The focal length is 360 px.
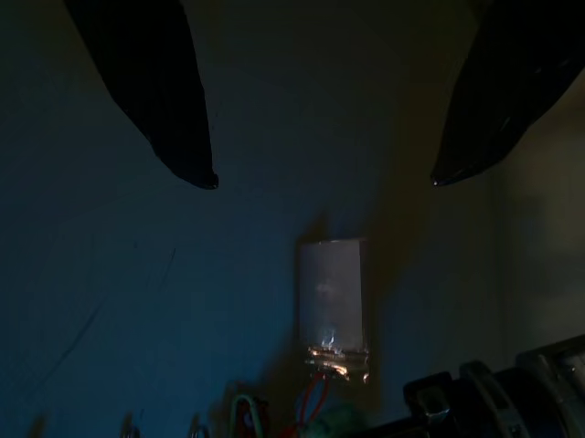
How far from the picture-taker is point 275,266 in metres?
0.289

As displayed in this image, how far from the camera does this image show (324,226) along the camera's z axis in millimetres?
328

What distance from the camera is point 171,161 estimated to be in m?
0.090

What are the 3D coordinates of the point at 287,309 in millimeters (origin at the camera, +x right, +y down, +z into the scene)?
(-5, 68, 290)

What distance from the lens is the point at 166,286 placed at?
0.227m

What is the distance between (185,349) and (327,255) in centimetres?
12.5

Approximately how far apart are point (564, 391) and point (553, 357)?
0.017 m

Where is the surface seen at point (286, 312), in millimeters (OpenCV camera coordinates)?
(-6, 70, 289)

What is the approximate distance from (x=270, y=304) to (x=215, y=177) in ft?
0.636

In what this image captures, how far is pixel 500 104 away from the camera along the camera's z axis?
7.6 cm

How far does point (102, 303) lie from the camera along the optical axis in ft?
0.662

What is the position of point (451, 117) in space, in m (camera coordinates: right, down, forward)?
(0.041, -0.028, 0.093)

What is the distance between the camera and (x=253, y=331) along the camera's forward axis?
10.49 inches

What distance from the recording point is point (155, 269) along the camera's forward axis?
22.4 cm

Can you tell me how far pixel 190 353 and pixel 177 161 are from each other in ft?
0.583

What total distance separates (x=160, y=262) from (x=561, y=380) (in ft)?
0.762

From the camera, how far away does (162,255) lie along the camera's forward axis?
0.747 ft
